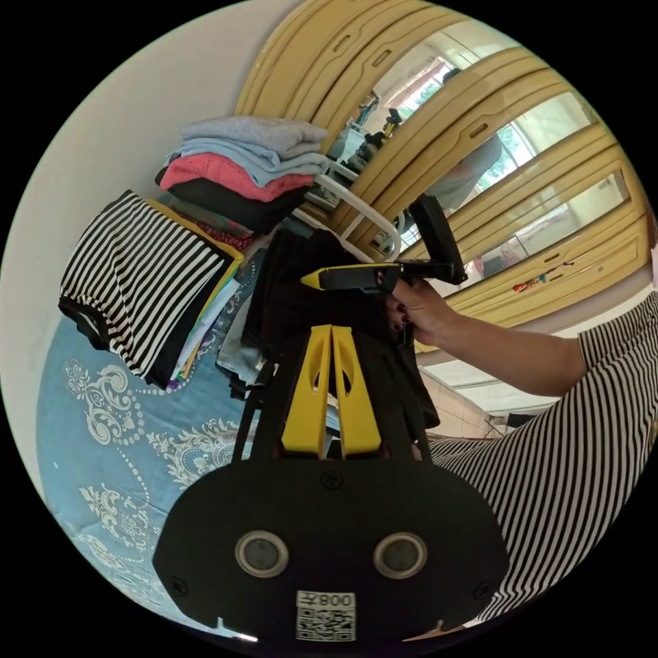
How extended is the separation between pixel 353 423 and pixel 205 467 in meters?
0.56

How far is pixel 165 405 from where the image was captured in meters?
0.37

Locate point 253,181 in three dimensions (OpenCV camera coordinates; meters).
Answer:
(-0.167, -0.325, 0.308)

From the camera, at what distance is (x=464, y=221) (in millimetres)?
558

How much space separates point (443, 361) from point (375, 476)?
1636 millimetres

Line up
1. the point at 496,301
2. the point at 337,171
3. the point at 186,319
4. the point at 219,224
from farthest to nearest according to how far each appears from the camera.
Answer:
the point at 496,301, the point at 337,171, the point at 219,224, the point at 186,319

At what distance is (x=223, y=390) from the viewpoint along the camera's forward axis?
45.6cm

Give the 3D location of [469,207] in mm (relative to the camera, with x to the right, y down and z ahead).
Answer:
(512, -480, 509)

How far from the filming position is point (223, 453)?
1.351 ft

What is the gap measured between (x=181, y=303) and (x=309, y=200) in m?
0.73

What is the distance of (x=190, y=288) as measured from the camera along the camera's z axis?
11.21 inches

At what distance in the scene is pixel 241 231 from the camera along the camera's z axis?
0.44 meters

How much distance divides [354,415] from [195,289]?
35.6 cm

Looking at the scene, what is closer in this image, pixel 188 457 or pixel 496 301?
pixel 188 457

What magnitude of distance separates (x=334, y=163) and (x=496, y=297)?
1.03 meters

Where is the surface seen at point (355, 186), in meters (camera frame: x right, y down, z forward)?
(0.088, -0.569, 0.601)

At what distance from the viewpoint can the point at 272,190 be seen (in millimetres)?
346

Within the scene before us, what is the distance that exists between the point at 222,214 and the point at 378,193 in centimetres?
55.2

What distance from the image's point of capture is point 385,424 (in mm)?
68

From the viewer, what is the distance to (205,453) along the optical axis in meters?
0.39

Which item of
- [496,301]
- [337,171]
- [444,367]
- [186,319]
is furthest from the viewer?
[444,367]

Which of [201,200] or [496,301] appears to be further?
[496,301]

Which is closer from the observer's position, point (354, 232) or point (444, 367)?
point (354, 232)
